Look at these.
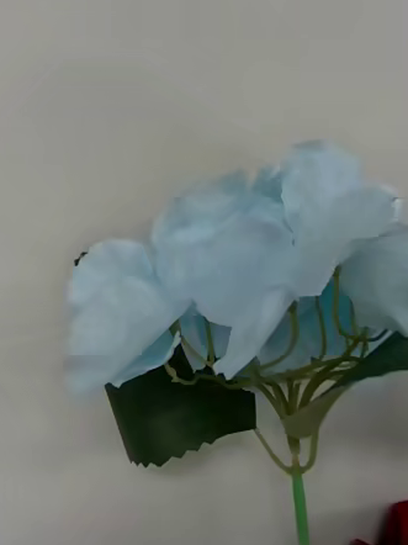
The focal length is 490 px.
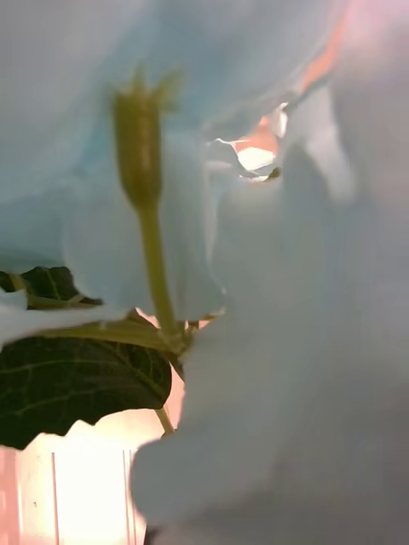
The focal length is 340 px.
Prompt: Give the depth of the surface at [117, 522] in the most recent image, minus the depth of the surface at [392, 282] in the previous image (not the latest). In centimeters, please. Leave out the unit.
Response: 6.0

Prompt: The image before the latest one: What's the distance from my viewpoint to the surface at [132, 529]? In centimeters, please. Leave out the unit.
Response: 20.6

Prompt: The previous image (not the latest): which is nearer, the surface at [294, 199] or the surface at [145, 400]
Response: surface at [294, 199]

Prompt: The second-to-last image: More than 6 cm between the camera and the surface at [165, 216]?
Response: yes

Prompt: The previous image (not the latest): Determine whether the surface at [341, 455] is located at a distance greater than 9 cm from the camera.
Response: yes

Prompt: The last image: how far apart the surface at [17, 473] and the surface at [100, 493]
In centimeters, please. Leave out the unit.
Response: 5.6

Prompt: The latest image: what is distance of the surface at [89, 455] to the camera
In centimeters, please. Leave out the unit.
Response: 21.5

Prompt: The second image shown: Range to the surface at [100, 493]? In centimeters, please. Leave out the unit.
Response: 21.4

